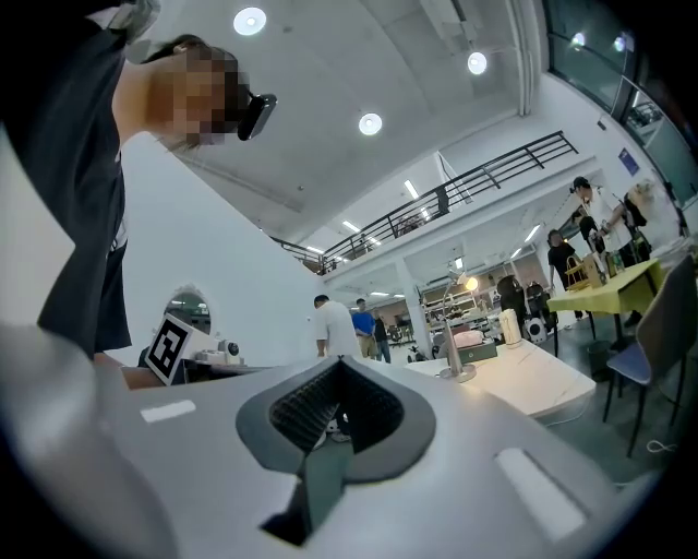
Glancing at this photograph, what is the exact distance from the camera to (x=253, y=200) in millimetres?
5255

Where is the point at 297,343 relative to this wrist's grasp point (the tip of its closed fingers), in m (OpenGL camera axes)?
(-0.617, -0.822, -1.971)

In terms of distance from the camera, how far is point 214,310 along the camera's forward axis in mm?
1377

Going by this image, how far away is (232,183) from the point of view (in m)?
4.41

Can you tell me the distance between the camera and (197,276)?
4.347 ft

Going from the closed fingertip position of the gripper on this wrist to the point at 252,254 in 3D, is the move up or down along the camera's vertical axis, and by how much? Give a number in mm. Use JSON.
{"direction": "up", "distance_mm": 341}

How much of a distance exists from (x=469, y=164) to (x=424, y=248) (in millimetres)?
2468

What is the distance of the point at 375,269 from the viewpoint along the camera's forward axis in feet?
12.80

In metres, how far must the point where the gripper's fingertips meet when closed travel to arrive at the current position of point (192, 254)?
1.96

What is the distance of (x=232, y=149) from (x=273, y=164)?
1.29 meters

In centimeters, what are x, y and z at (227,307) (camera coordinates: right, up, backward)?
(-120.9, -30.8, -150.0)

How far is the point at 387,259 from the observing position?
3.70 metres

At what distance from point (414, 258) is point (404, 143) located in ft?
10.64

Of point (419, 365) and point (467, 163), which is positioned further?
point (467, 163)

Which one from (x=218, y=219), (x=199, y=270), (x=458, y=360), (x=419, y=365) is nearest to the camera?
(x=458, y=360)

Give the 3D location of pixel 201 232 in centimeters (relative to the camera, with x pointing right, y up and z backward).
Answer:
(-155.2, 49.6, -144.0)

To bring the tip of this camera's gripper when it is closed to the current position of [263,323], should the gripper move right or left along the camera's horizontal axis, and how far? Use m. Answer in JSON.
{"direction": "left", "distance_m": 0.935}

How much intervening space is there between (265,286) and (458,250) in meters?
4.45

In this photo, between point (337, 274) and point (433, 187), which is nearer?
point (337, 274)

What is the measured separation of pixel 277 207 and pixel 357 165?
3.32 meters

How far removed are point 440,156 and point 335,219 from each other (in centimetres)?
430.8

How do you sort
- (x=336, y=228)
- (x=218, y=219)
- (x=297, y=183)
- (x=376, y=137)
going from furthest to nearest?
1. (x=336, y=228)
2. (x=297, y=183)
3. (x=376, y=137)
4. (x=218, y=219)

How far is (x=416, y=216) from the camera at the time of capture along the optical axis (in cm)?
370.0

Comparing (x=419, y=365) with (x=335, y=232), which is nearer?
(x=419, y=365)

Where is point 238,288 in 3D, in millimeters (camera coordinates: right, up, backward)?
(-1178, -125, -1665)

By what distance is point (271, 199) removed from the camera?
541.0cm

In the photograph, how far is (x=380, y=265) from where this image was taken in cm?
381.6
